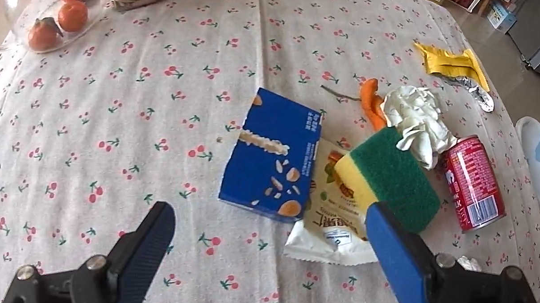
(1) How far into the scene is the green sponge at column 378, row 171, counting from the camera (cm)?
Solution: 18.5 cm
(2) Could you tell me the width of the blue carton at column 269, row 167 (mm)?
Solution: 57 mm
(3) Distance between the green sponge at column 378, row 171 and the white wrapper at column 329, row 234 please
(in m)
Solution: 0.058 m
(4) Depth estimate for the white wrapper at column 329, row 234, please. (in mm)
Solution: 187 mm
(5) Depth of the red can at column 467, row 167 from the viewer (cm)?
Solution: 20.2 cm
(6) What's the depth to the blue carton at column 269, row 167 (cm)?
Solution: 18.5 cm
